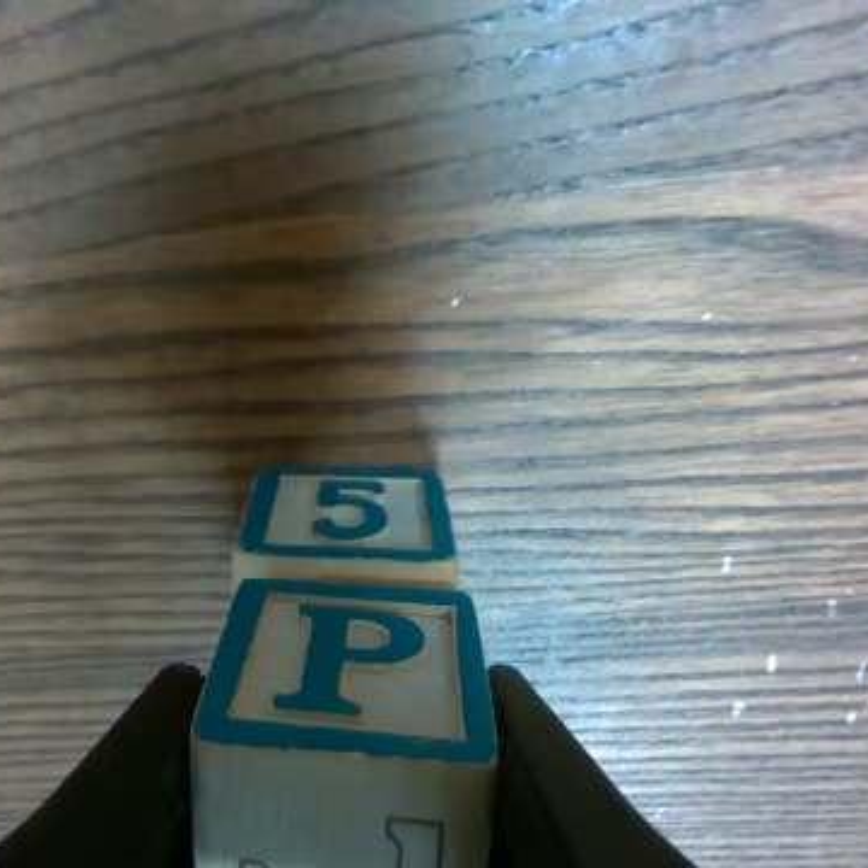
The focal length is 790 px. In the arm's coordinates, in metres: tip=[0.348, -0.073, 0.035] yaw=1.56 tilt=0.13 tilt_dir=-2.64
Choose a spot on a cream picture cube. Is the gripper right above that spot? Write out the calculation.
Cream picture cube: at (345, 734)
Where the gripper would land: (310, 712)
Offset right in the picture ~ 0.005 m
Offset up in the picture ~ 0.012 m, ignoring height (the point only appears below the landing spot because of the viewpoint)
Picture right, in the arm's axes = (cos(yaw), sin(yaw)) = (cos(1.56), sin(1.56)) = (0.011, 1.000)
Picture up, in the arm's axes = (-sin(yaw), cos(yaw)) = (-1.000, 0.011)
Move = offset right * picture right + offset up * picture up = 0.005 * (0.011, 1.000) + 0.012 * (-1.000, 0.011) = (-0.012, 0.005) m
Goal = tip + move = (0.348, -0.073) + (-0.012, 0.005) = (0.336, -0.068) m
Distance to move = sqrt((-0.012)**2 + 0.005**2) = 0.013 m
Lined up (within 0.02 m)? 0.013 < 0.02, so yes
